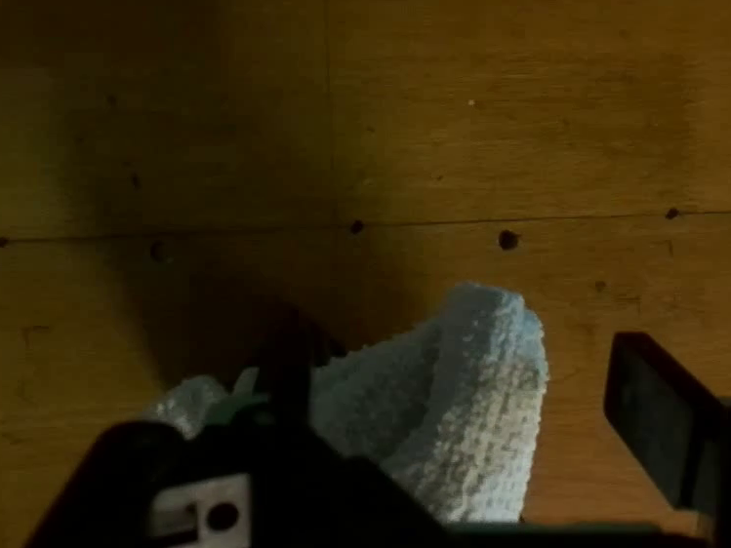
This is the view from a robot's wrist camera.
1. Tell me how far into the scene the spot at x=669, y=182 sits, measured from the camera. A rough figure will do.
34 centimetres
2. Find out if the spot at x=223, y=122 is farther than 10 centimetres from the camera
(Y/N)
Y
3. How far is the spot at x=390, y=222 to the spot at x=572, y=344? A rough figure will do.
10 centimetres
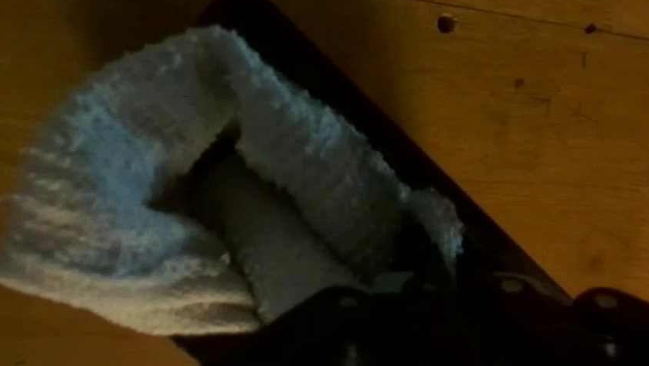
4. Tell me how far into the scene the spot at x=596, y=56 sits, measured from the camera. A rough figure will do.
29 centimetres
5. Find out if the spot at x=66, y=43 is farther than 50 centimetres from the camera
(Y/N)
N
6. How far is the spot at x=59, y=318 to the spot at x=16, y=104? A rough figure will do.
10 centimetres
